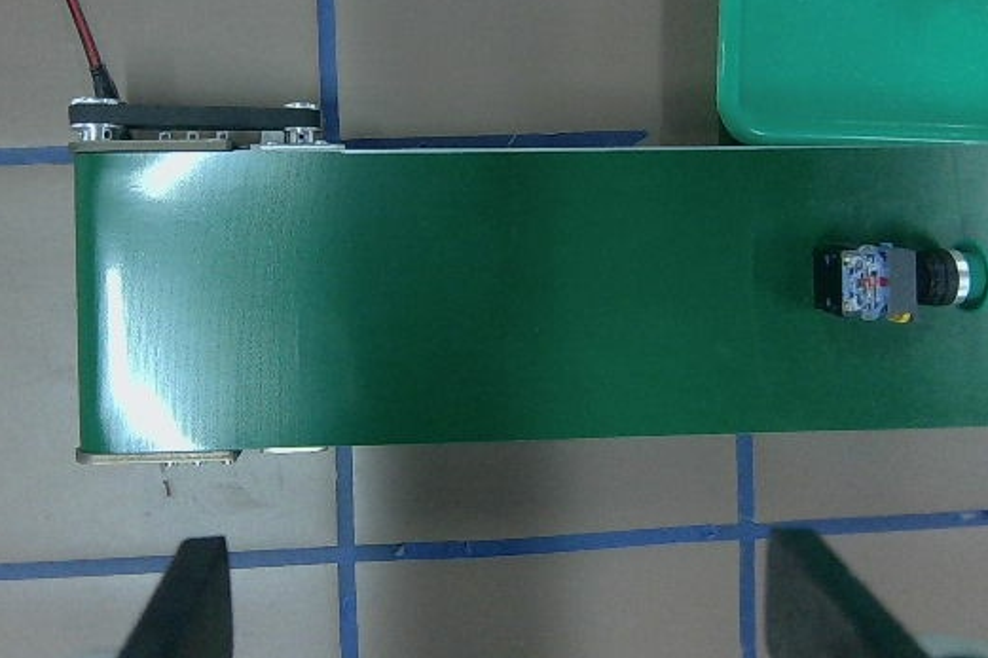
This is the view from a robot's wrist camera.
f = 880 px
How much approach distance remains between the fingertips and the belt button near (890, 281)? 279 millimetres ahead.
